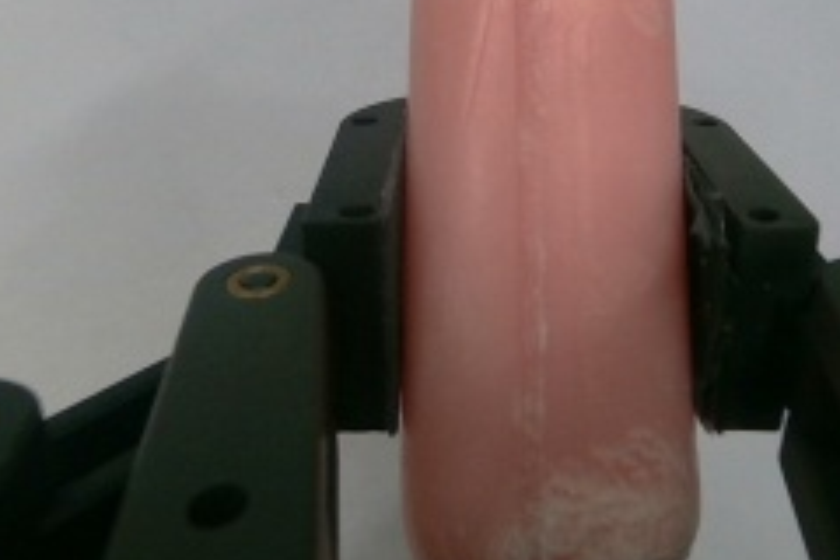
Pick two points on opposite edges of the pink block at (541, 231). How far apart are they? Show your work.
True span ≈ 3.1 cm
Edges: (407, 231), (684, 231)
Span in pixels = 684 - 407 = 277 px
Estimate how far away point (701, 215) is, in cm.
8.5
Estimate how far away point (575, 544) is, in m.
0.07
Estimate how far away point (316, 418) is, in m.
0.06
